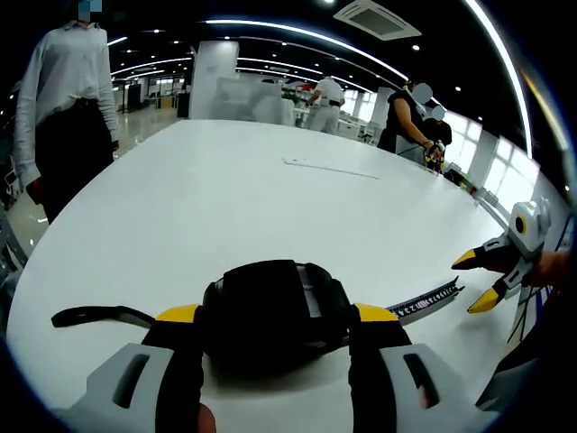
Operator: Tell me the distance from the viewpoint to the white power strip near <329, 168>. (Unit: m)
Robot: 0.484m
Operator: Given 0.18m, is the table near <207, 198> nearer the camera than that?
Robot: nope
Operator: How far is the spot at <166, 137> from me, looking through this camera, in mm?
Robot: 504mm
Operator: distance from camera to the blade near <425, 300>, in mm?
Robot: 171mm
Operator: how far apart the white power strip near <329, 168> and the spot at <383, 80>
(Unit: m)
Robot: 6.333m
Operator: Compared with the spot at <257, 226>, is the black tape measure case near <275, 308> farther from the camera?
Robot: nope
